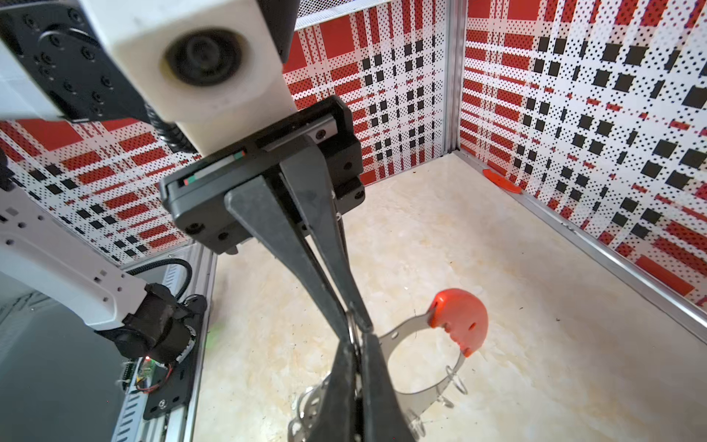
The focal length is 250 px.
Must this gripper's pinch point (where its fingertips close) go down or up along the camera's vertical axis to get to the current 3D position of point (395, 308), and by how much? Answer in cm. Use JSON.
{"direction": "down", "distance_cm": 10.5}

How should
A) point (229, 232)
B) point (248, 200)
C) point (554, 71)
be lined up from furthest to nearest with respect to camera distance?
point (554, 71)
point (229, 232)
point (248, 200)

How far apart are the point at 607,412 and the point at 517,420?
0.10 m

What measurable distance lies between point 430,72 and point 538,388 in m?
0.66

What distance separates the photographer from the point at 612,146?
0.41 metres

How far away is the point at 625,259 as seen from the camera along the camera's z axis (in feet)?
1.45

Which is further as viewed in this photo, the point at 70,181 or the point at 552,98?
the point at 70,181

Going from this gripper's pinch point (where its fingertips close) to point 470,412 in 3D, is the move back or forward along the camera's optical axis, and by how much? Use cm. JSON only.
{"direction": "forward", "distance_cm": 23.1}

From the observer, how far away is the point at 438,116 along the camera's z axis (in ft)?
2.43

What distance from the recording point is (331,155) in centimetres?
14.2

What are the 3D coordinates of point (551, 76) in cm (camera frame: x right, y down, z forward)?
(35.9, -24.2, 45.8)

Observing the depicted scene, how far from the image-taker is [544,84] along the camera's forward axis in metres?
0.48

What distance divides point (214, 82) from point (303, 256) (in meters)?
0.07

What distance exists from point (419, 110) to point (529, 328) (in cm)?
56.2

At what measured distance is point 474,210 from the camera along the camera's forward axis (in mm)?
567

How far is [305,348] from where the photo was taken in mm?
425

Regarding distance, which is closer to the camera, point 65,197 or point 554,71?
point 554,71

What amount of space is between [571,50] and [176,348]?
2.667 ft

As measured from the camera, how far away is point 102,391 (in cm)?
44.9

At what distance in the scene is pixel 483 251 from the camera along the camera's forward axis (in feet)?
1.60

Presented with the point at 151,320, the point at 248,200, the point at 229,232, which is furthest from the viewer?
the point at 151,320

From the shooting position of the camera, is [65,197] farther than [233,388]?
Yes

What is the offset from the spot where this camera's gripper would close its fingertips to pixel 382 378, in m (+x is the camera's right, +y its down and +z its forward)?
(0.008, -0.007, -0.023)

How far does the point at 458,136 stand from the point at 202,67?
819 mm

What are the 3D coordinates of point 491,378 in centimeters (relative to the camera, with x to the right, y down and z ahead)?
(18.8, 21.3, 34.6)

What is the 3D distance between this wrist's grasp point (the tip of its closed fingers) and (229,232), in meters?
0.09

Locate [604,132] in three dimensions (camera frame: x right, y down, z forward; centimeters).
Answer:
(41.4, -13.1, 41.4)
